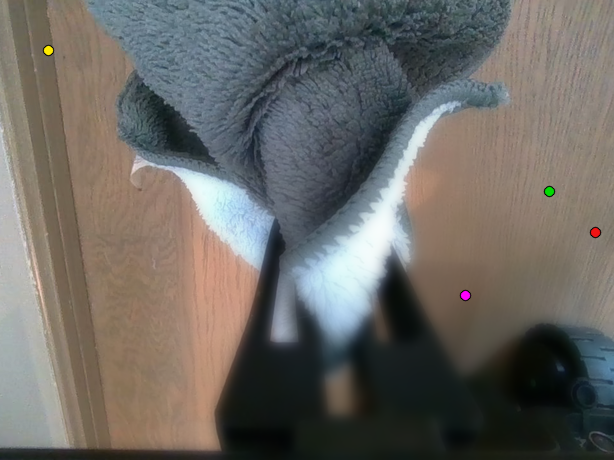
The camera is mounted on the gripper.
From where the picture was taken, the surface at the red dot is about 50 centimetres away.
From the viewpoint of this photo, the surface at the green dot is 48 centimetres away.
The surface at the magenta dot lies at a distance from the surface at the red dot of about 16 centimetres.
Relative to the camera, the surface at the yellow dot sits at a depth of 39 centimetres.
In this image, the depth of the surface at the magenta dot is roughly 53 centimetres.
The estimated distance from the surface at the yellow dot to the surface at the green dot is 55 centimetres.
